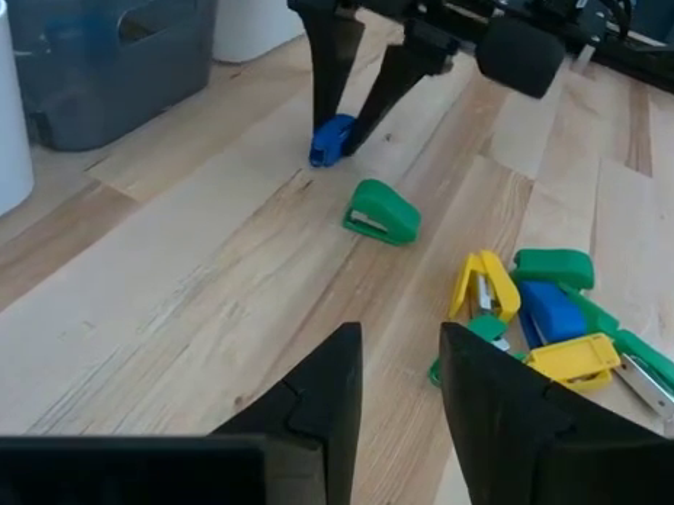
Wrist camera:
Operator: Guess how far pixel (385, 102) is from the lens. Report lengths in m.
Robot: The depth is 0.259 m.
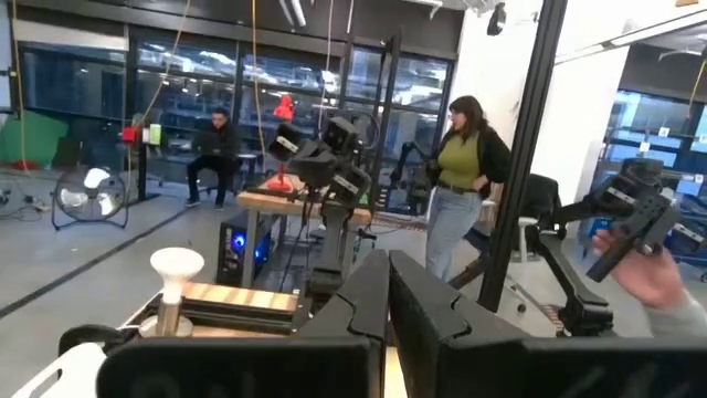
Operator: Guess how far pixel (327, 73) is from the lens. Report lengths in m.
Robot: The depth is 4.125 m.
